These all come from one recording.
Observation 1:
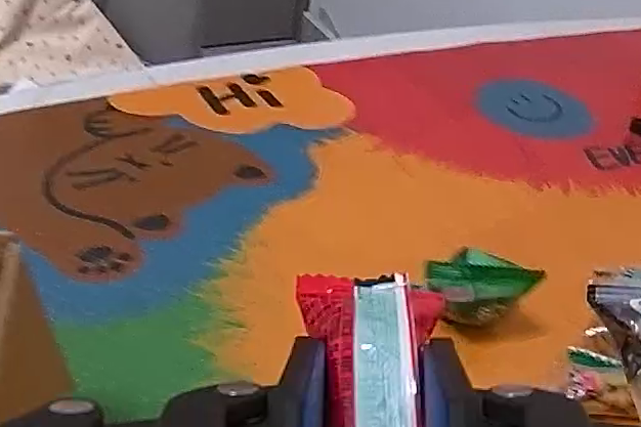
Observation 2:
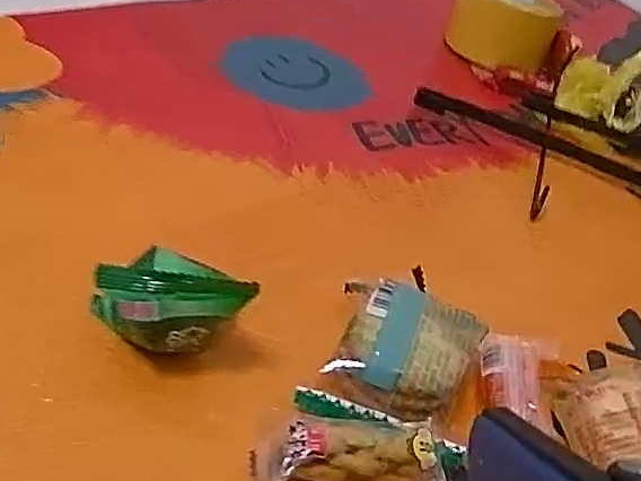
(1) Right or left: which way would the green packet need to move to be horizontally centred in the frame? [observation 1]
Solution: left
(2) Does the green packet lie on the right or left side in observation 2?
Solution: left
